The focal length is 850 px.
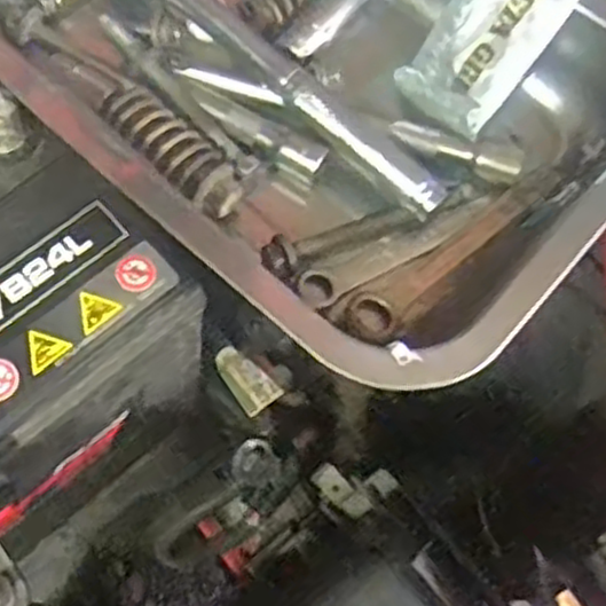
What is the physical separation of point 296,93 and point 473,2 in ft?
0.256

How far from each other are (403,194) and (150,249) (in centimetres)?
9.7

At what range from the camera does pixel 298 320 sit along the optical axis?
27.6cm

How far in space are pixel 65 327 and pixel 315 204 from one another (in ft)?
0.363

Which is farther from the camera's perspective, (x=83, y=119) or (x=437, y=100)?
(x=437, y=100)

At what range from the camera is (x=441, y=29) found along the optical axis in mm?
342

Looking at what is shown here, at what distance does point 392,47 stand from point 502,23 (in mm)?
56

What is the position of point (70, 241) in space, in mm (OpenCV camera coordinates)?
(-86, -23, 307)

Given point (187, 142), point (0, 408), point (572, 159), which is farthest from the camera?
point (572, 159)

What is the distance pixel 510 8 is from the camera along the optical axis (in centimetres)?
32.9

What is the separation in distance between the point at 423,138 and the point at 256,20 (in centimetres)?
8.7

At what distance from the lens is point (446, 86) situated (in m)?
0.342

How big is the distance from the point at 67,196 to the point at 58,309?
0.046 meters

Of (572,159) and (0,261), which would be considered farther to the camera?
(572,159)

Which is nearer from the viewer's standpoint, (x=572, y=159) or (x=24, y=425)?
(x=24, y=425)

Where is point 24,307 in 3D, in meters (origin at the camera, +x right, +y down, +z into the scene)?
(-0.100, 0.002, 0.297)

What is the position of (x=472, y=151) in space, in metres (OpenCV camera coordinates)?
(0.066, -0.059, 0.337)

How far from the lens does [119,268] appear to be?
0.305 metres

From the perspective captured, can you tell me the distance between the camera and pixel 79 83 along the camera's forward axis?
0.322m

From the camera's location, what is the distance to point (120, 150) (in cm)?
29.3

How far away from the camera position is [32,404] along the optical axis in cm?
29.2

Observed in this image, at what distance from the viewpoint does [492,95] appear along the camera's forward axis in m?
0.330

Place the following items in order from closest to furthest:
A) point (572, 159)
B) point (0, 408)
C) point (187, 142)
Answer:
point (0, 408) < point (187, 142) < point (572, 159)
